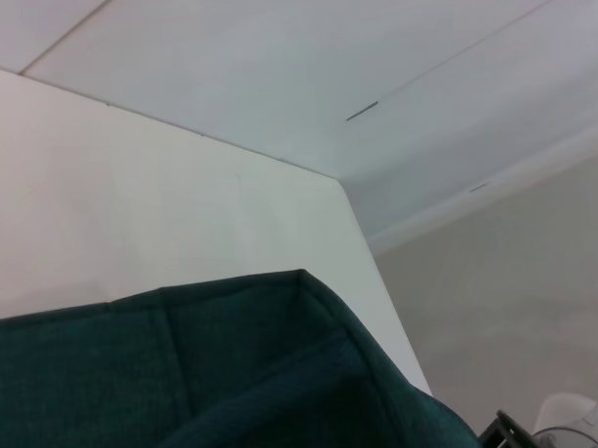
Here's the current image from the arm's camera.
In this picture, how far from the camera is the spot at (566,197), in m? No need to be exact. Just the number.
1.51
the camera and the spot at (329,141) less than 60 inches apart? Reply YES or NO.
YES
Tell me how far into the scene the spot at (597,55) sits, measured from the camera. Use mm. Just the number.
795
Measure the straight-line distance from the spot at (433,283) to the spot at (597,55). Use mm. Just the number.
947
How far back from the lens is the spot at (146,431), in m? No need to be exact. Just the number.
0.35
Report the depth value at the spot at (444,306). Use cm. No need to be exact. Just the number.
165
